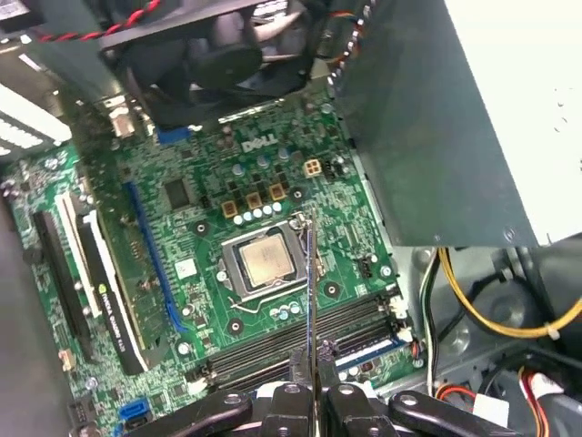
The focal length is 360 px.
1. Would it be a mistake to say the CPU socket is farther from the camera than the fan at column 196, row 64?
no
2. If both were identical tools, which would look larger to this wrist camera, the CPU socket or the fan?
the fan
3. Moving sideways at a steady speed, the fan would exit the picture quickest by heading which way, left or right?
left
4. Which vertical line of a 3x3 composition grid lies farther from the fan: right or left?
right
5. Reading the image from its top edge downward, does the CPU socket come before the fan?
no
